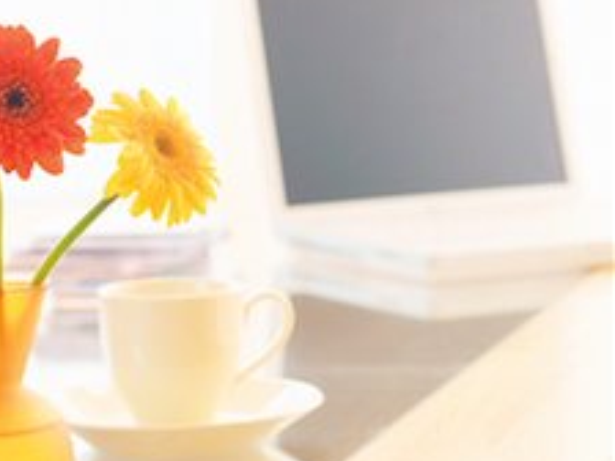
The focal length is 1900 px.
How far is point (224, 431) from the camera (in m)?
1.19
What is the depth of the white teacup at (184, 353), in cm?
119.0
